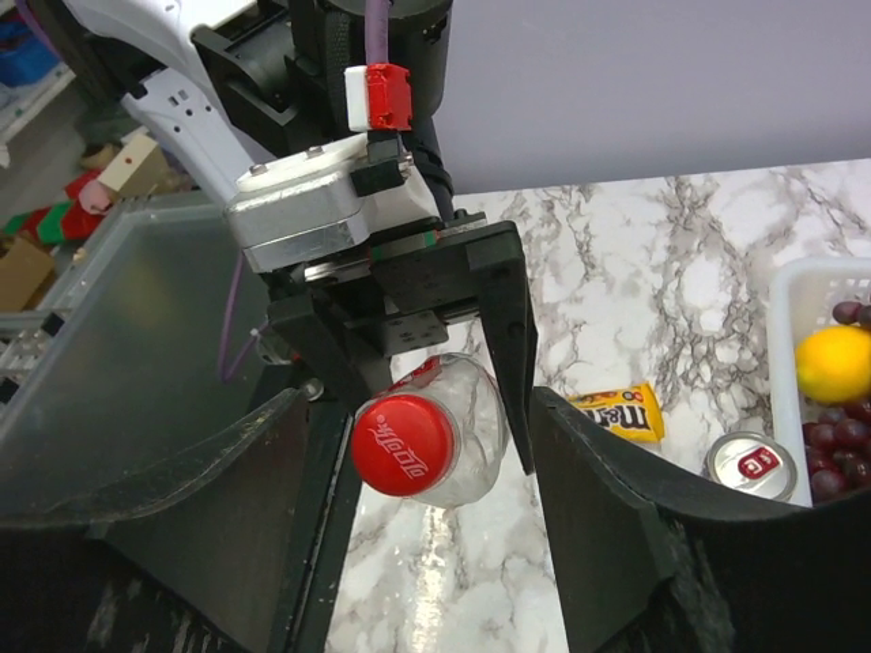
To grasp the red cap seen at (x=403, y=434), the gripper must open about 3.0 cm.
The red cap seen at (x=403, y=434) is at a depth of 15.5 cm.
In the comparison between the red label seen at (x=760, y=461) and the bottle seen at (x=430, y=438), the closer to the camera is the bottle.
